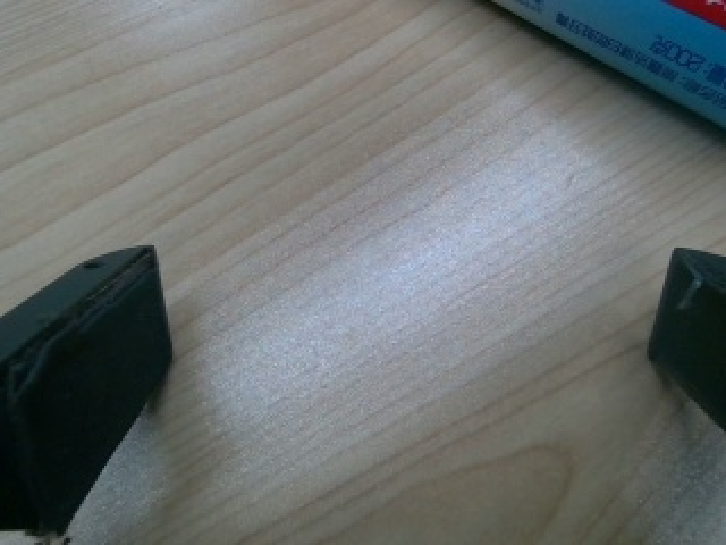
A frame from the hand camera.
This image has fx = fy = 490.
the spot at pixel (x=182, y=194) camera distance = 114 millimeters.
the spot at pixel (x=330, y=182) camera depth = 115 millimeters.
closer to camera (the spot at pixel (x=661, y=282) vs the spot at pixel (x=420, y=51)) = The spot at pixel (x=661, y=282).
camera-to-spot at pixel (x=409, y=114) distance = 122 millimeters.
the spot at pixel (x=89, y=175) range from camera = 116 millimeters.
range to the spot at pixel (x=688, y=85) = 110 millimeters.
